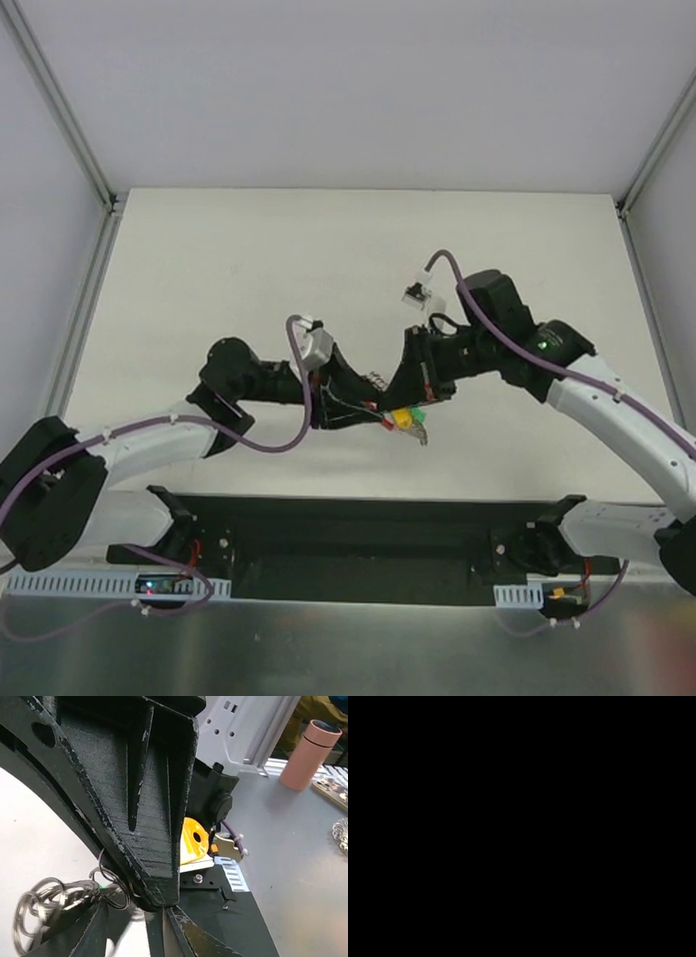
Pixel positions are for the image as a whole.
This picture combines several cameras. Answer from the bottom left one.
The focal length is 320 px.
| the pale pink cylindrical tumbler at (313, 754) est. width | 64 mm |
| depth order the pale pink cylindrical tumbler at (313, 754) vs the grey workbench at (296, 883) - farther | the pale pink cylindrical tumbler |
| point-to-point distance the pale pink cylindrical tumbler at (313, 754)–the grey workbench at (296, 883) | 324 mm |
